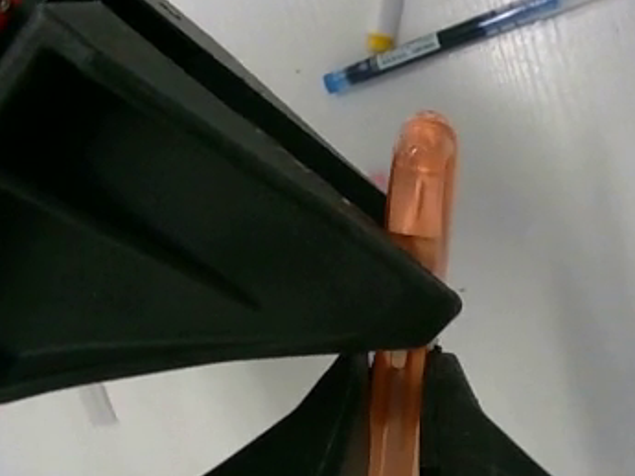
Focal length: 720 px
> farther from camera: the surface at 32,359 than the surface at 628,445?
no
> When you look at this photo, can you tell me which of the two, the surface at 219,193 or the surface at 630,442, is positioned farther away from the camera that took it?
the surface at 630,442
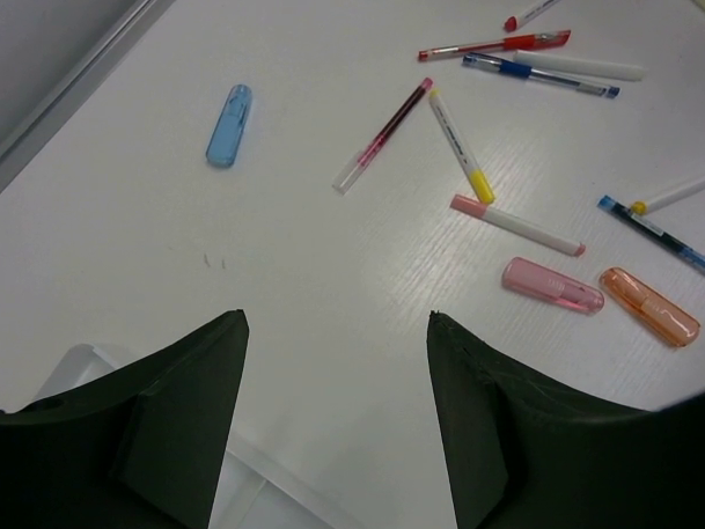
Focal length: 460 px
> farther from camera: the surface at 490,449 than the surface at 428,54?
no
